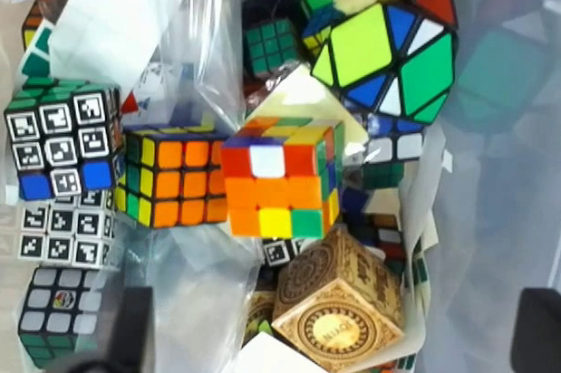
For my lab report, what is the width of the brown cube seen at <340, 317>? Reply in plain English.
0.082 meters or so.
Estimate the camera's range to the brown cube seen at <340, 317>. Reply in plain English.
I'd say 0.402 meters.
